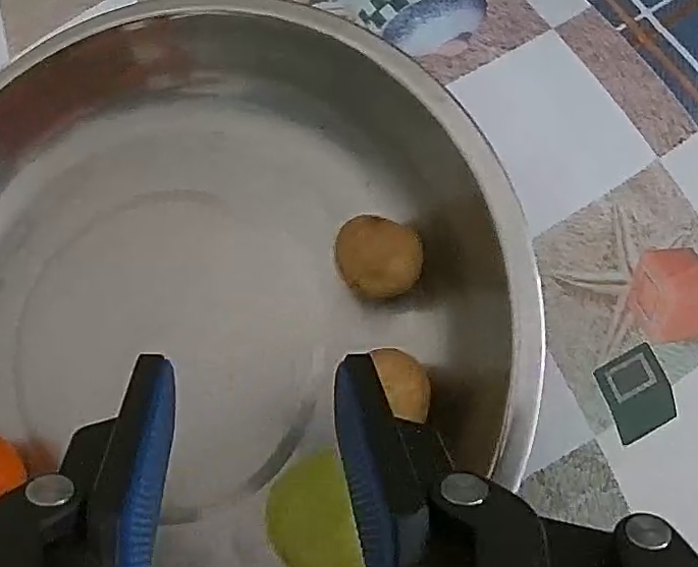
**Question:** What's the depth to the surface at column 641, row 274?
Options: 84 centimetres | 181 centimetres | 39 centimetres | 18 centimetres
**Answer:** 18 centimetres

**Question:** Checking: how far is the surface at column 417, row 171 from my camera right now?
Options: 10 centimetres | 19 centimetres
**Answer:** 19 centimetres

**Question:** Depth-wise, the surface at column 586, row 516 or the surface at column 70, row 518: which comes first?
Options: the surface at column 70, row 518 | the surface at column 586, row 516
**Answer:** the surface at column 70, row 518

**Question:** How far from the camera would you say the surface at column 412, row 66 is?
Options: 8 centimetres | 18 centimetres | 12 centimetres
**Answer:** 18 centimetres

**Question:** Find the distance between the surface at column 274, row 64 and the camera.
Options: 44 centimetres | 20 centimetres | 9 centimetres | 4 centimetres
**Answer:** 20 centimetres

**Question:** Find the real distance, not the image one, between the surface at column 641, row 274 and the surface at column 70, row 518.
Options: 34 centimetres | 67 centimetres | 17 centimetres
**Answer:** 17 centimetres

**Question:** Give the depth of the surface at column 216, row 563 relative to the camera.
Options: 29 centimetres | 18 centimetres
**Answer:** 18 centimetres

